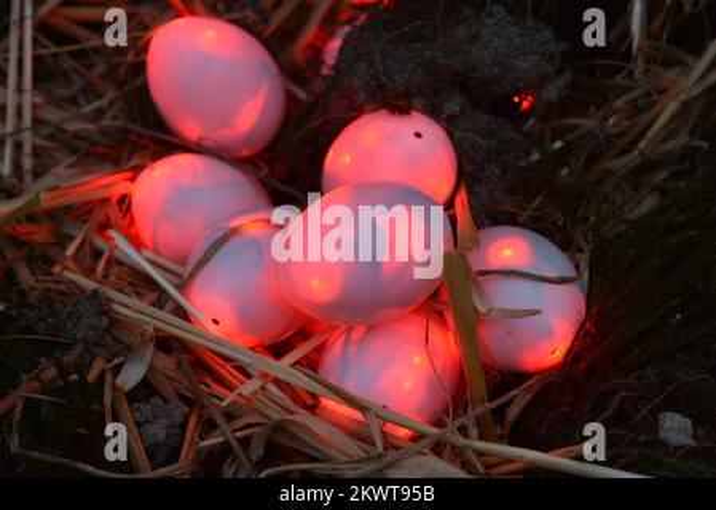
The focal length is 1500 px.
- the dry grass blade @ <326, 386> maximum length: 20.0 centimetres
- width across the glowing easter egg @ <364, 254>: 4.6 centimetres
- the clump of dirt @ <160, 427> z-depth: 49.6 centimetres
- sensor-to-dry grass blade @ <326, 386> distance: 49.1 centimetres
